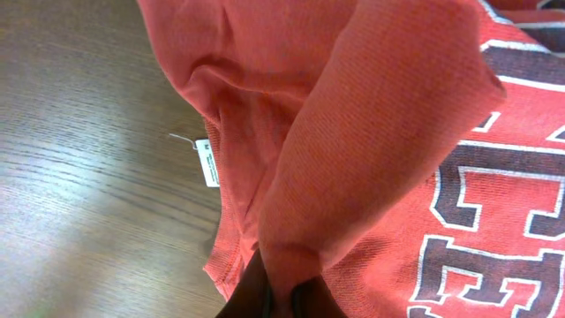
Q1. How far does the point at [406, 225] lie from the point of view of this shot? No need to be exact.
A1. ~16 centimetres

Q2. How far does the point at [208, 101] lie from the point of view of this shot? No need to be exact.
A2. ~14 centimetres

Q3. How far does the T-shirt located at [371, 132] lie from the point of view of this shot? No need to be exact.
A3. ~7 centimetres

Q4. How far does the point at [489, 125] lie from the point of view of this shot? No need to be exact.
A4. ~13 centimetres

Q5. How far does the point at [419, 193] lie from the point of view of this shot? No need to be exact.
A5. ~15 centimetres

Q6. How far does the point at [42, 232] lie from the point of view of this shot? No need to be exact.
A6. ~24 centimetres

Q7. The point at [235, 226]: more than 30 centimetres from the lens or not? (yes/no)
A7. no

